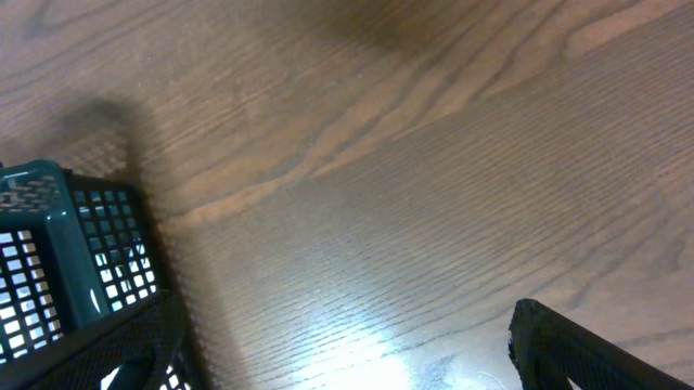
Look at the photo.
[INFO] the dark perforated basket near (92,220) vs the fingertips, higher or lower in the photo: higher
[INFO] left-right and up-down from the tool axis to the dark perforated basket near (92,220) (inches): left: 7.3, down: 2.1
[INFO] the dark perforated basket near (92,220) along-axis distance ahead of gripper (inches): 6.0
